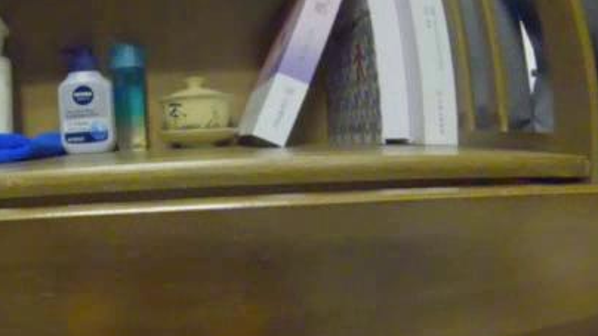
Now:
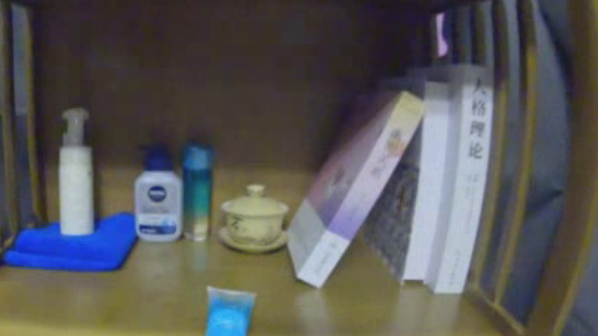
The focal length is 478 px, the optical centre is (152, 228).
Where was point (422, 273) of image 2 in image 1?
[404, 127]
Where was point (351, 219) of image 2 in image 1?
[303, 59]
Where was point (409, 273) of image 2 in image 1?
[389, 129]
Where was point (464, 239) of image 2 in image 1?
[440, 76]
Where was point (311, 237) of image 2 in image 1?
[261, 95]
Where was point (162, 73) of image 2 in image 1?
out of view
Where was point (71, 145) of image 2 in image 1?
out of view
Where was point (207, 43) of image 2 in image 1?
out of view
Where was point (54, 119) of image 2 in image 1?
out of view
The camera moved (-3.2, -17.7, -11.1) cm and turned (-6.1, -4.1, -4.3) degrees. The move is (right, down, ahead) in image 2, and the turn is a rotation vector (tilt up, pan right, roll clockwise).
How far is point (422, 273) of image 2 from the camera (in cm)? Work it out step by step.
In image 1: (404, 127)
Lens distortion: too large to triangulate
Depth ≈ 45.9 cm
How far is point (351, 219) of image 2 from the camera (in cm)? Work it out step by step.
In image 1: (303, 59)
Lens distortion: too large to triangulate
Depth ≈ 44.4 cm
